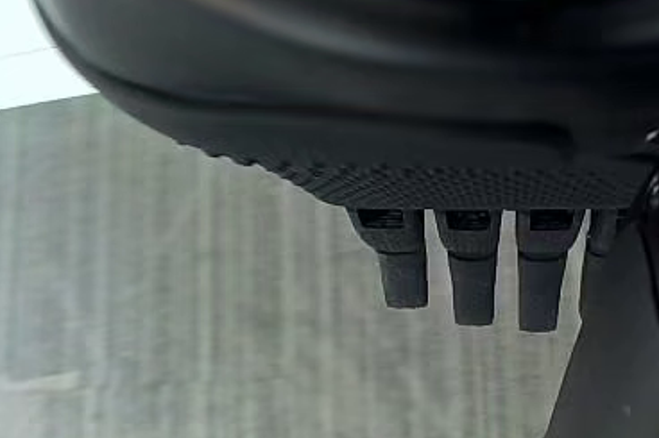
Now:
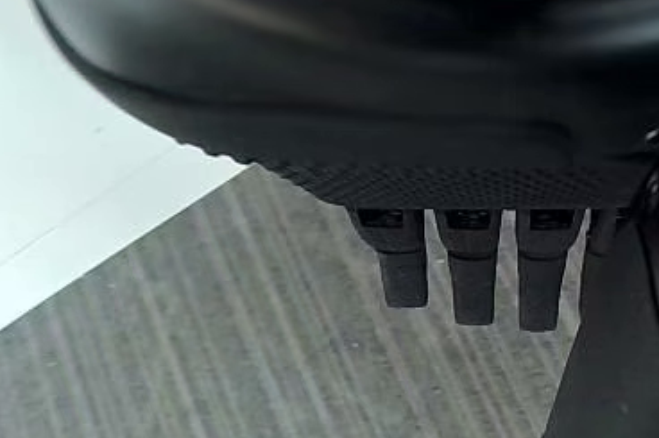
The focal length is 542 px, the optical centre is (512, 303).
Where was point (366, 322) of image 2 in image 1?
hidden
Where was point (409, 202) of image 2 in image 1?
on the gripper
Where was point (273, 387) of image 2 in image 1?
[289, 267]
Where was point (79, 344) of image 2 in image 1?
[124, 147]
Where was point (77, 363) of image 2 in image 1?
[115, 165]
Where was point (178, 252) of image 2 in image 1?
hidden
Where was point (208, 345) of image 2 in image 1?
[244, 203]
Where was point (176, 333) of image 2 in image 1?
[219, 178]
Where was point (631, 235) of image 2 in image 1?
on the gripper
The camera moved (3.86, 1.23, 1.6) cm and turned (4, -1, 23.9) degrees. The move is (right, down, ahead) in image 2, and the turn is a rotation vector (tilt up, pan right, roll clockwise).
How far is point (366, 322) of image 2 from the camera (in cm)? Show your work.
In image 1: hidden, so can't triangulate
Depth by eye ≈ 62.2 cm
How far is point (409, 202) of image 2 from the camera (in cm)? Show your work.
In image 1: it moves with the camera, so can't triangulate
Depth by eye ≈ 8.9 cm
